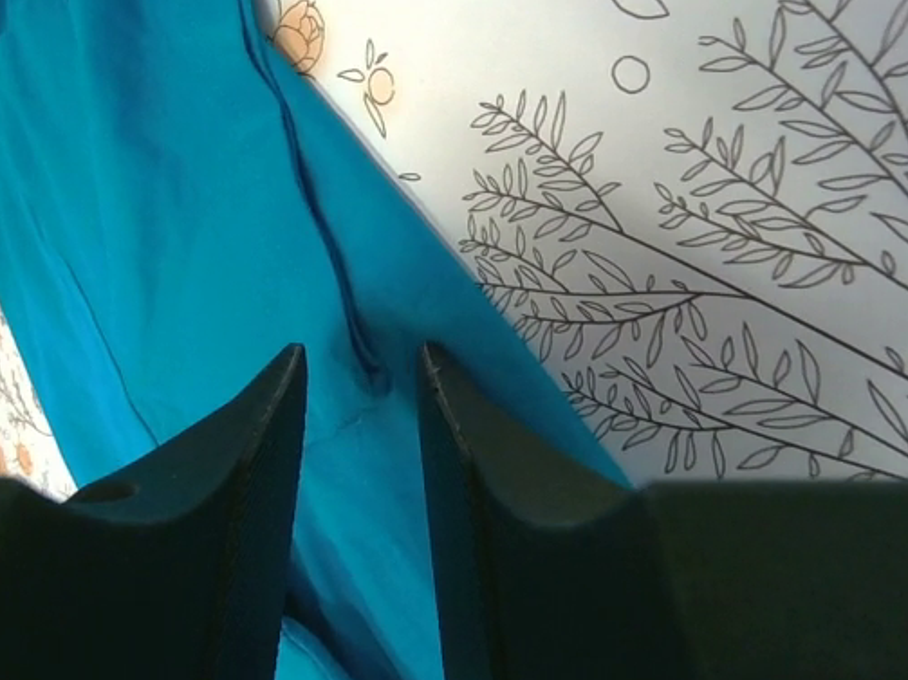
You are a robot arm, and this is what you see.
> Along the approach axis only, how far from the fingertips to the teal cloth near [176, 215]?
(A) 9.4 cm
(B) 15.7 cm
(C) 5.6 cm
C
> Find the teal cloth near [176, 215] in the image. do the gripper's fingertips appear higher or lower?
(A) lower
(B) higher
A
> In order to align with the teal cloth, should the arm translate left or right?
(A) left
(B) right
A
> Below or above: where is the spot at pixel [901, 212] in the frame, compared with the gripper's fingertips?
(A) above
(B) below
A
